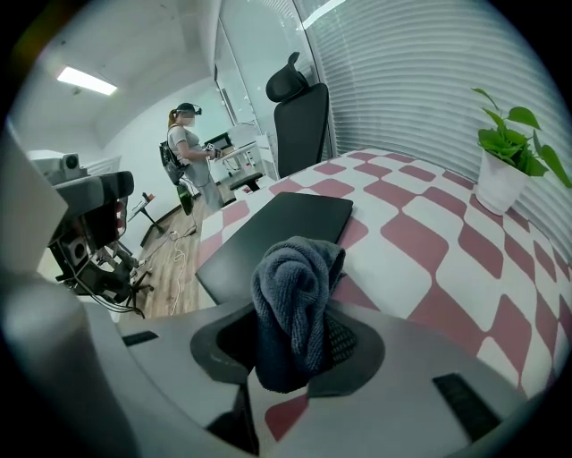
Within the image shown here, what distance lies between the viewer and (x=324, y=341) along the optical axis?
74 mm

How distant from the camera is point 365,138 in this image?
43.9 cm

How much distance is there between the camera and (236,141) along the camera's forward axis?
1349 millimetres

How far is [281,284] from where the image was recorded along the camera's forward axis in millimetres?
73

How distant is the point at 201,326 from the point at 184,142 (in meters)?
1.77

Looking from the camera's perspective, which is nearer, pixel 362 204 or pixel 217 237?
pixel 362 204

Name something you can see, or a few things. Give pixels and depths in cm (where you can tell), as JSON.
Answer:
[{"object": "notebook", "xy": [279, 228], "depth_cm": 19.2}, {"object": "bunched grey-blue cloth", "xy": [295, 287], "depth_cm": 7.5}, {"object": "person", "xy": [189, 144]}]

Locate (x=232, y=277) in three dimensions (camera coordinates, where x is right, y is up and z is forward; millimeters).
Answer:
(-65, -59, 150)

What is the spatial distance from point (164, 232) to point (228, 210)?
10.428 feet

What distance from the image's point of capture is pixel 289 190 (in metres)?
0.30

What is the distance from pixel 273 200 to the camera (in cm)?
25.4

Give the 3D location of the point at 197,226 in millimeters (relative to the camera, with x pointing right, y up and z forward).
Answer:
(-1457, 26, 1970)

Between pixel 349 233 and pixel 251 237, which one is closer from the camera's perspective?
pixel 349 233

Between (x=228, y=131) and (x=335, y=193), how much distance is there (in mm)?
1634

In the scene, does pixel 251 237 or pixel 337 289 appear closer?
pixel 337 289

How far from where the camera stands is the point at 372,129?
38.8 cm

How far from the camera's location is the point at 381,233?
0.15 meters

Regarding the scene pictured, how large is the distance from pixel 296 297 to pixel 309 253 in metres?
0.03
